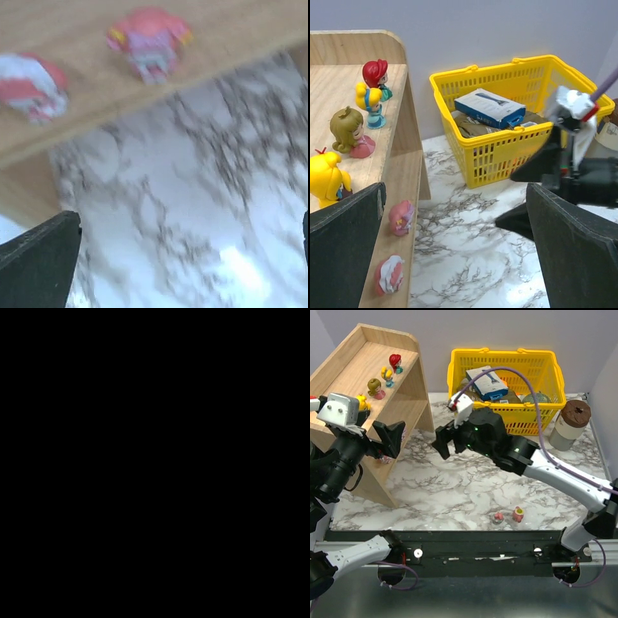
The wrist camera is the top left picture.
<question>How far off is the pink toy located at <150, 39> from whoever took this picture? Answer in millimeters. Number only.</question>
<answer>274</answer>
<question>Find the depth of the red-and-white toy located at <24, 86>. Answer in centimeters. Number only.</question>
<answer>28.3</answer>
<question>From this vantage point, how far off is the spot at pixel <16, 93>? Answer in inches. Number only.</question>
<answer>11.3</answer>
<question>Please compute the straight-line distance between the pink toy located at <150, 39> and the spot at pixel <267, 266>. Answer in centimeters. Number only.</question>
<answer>29.6</answer>
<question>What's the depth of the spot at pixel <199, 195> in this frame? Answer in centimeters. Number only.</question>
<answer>49.7</answer>
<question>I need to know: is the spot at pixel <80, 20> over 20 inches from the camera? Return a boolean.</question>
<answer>false</answer>
